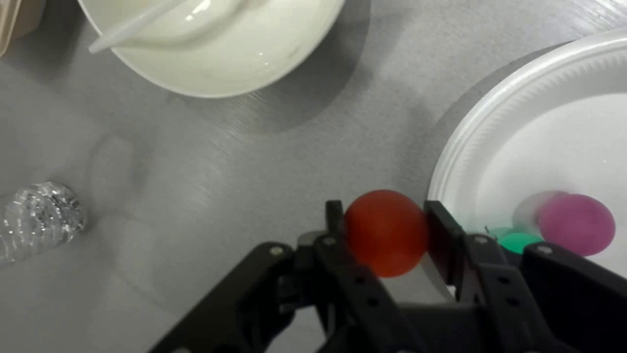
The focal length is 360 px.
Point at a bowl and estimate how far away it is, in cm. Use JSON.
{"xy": [265, 53], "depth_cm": 25.0}
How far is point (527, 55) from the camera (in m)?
0.231
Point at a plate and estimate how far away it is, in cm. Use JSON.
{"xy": [563, 142], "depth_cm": 23.5}
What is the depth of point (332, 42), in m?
0.259
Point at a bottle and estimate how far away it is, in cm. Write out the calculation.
Location: (41, 220)
Edge pixels: (23, 187), (47, 250)
Apparent size = √((47 − 23)² + (250 − 187)²) = 67 px
Physical size ≈ 6.4 cm
Distance from the camera = focal length × physical size / apparent size = 360 × 6.4 / 67 = 34.4 cm
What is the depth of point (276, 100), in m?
0.283
